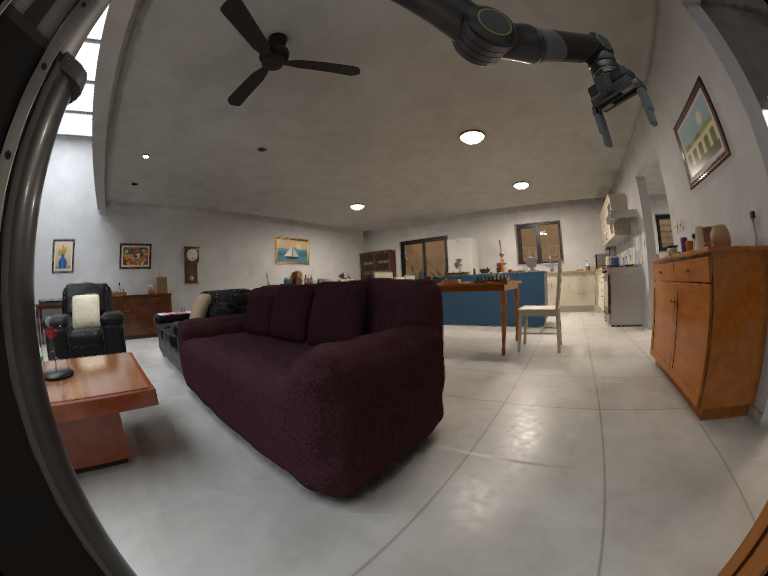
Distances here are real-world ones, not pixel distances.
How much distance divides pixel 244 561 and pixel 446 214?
25.751 ft

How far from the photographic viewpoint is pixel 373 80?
2.132 metres

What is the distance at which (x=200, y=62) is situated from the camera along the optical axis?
1.464m

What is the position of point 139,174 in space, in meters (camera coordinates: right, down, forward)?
(-3.716, -1.725, 3.010)

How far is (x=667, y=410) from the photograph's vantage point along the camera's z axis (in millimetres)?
934

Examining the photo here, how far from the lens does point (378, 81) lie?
215.0 centimetres

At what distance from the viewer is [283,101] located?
2.303m

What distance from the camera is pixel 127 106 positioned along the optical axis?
1586 millimetres

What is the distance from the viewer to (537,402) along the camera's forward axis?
1.503 m

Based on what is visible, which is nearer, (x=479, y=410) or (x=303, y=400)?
(x=303, y=400)

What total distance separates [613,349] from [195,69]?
184.86 inches

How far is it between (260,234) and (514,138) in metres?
5.817

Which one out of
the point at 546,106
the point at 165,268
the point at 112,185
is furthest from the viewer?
the point at 165,268

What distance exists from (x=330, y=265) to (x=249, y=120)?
19.518 feet

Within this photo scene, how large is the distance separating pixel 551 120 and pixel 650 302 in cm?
275.2

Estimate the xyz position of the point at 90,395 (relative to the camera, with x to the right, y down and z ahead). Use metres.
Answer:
(-1.097, 0.402, 0.614)

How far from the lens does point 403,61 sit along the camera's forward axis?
6.146 feet

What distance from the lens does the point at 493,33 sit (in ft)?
0.943

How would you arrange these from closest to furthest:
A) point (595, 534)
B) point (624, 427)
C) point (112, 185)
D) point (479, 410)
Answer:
point (595, 534) < point (624, 427) < point (479, 410) < point (112, 185)

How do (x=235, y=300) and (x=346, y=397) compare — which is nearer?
(x=346, y=397)

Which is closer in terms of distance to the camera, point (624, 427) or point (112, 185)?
point (624, 427)

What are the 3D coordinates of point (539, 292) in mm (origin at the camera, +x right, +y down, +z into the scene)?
(2436, 71, 4058)

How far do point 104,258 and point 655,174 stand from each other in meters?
10.378
